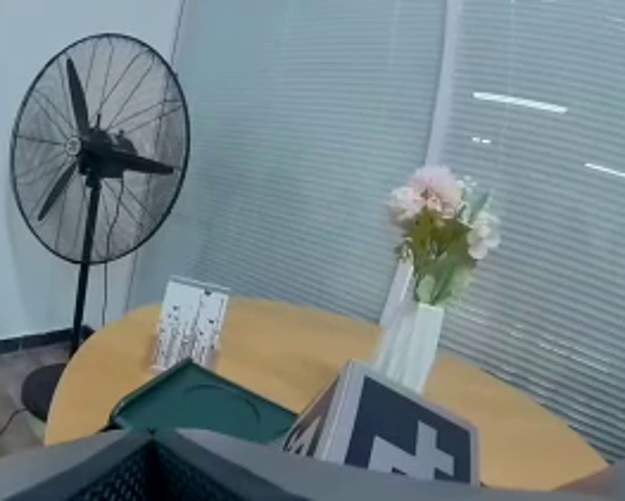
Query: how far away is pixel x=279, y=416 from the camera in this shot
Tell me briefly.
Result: 38.0 centimeters from the camera.
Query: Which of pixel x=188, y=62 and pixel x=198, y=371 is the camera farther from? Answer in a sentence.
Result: Pixel x=188, y=62 is the more distant one.
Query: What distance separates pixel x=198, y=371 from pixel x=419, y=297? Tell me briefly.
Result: 27.7 centimeters
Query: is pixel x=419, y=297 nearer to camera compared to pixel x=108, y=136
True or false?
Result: true
